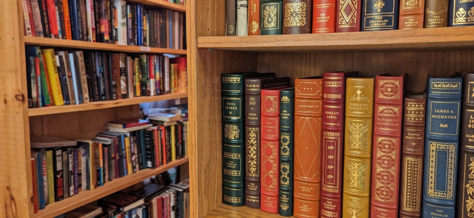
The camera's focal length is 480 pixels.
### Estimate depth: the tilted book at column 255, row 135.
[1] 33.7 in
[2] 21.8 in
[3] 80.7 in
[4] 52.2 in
1

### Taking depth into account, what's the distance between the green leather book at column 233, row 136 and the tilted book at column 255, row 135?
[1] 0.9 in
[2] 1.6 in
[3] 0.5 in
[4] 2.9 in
2

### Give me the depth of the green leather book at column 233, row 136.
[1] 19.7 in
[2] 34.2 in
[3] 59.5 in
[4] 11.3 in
2

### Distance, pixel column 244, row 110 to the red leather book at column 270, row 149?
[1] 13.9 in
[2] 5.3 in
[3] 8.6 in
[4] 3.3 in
4

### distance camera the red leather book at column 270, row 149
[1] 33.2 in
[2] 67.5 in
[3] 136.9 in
1

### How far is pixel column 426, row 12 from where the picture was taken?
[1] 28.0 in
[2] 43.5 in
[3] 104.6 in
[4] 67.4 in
1

